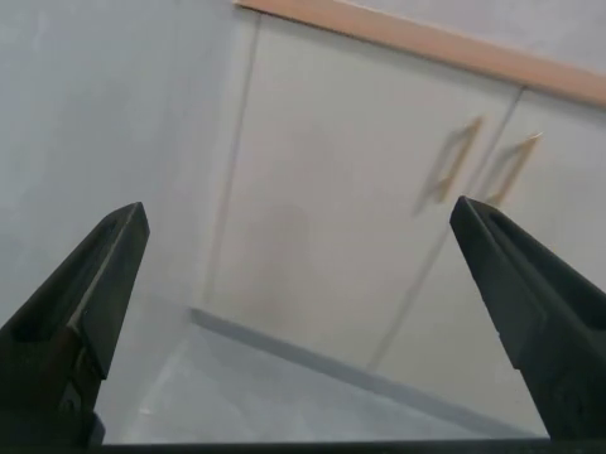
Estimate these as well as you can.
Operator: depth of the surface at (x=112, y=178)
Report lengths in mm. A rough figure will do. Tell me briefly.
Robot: 433 mm.
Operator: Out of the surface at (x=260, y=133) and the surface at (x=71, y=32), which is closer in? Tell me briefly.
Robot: It's the surface at (x=71, y=32).
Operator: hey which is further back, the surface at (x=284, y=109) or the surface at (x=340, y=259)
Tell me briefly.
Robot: The surface at (x=340, y=259) lies farther out.
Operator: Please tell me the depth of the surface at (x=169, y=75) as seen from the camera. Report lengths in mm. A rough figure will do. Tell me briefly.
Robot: It's about 476 mm away.
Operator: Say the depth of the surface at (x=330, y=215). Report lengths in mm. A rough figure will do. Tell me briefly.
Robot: 708 mm, roughly.
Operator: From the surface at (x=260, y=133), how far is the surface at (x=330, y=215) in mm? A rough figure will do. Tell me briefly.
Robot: Around 178 mm, point to point.
